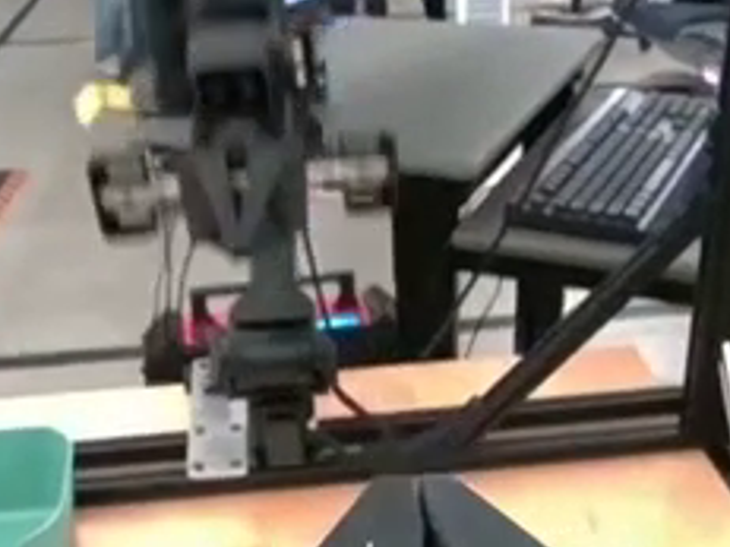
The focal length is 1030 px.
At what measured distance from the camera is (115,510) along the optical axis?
2.707ft

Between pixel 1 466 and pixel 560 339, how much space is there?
0.461 metres

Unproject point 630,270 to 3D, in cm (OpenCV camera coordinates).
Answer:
(20.4, -0.1, 80.0)

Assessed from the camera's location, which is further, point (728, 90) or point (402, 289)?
point (402, 289)

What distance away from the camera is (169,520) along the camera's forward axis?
31.92 inches

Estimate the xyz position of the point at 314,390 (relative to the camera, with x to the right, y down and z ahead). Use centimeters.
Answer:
(-4.2, 9.5, 81.9)

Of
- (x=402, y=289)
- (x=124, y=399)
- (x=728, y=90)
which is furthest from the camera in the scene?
(x=402, y=289)

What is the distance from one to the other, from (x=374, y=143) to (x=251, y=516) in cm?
35.2

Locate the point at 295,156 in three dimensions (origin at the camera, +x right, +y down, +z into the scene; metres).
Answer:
(-0.041, -0.066, 0.598)

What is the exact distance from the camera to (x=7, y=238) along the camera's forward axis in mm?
3366

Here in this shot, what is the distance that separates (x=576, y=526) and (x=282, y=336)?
0.273 meters

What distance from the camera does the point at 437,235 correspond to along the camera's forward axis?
3.718 feet

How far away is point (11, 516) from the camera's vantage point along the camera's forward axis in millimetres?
811

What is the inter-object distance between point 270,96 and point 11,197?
10.892 ft

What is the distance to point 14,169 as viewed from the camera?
12.924ft

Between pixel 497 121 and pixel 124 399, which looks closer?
pixel 124 399

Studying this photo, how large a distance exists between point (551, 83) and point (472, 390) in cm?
54.0

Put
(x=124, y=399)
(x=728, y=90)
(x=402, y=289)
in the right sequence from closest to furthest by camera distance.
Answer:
(x=728, y=90), (x=124, y=399), (x=402, y=289)

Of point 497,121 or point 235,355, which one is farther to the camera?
point 497,121

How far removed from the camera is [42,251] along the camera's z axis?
128.17 inches

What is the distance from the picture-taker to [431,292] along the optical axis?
116.1cm

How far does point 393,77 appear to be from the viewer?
1404 mm

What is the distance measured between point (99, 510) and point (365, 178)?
395 millimetres
